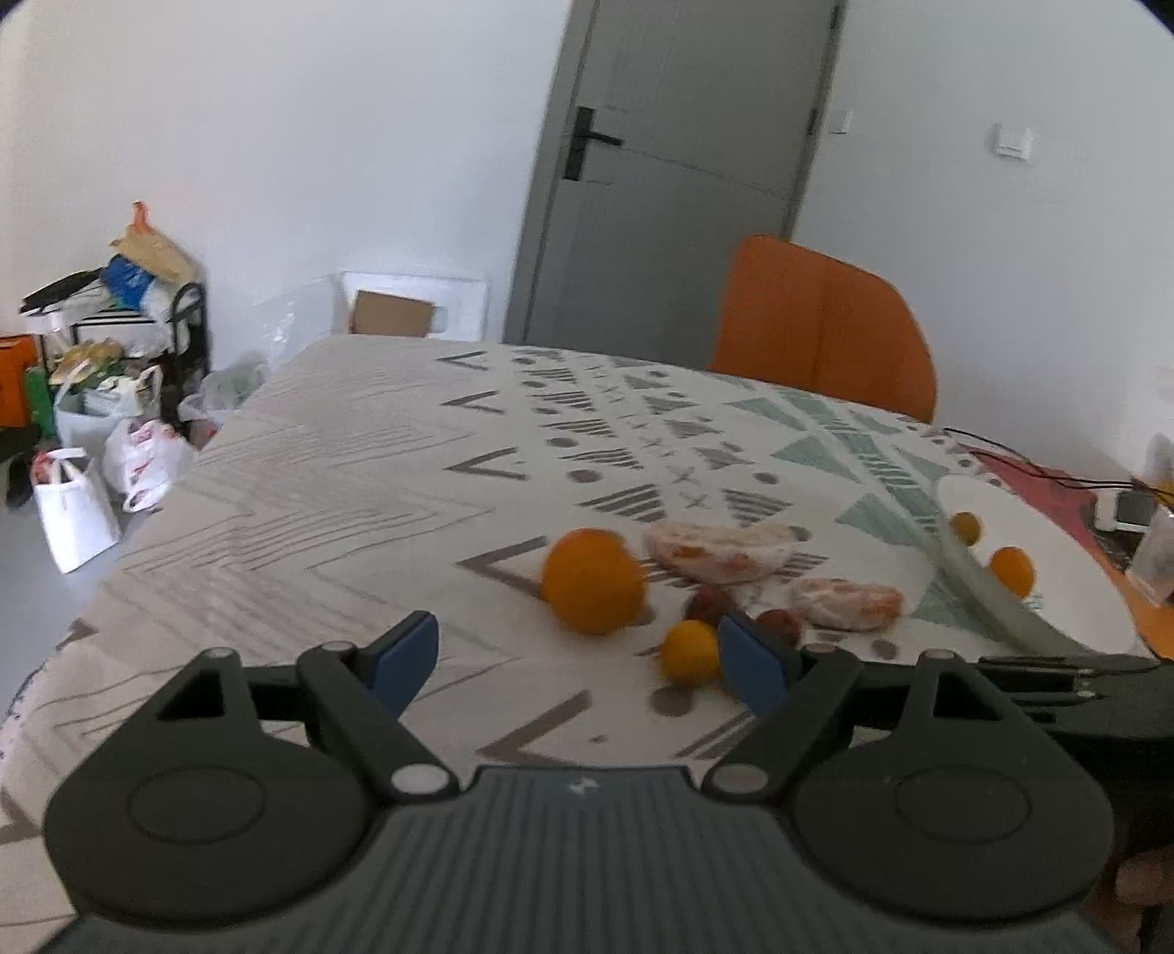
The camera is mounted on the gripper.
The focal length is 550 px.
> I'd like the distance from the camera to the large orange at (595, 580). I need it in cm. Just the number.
19.8
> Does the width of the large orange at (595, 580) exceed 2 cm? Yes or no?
Yes.
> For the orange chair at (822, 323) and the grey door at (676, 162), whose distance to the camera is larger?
grey door
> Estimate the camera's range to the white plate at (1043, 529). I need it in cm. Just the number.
33.9
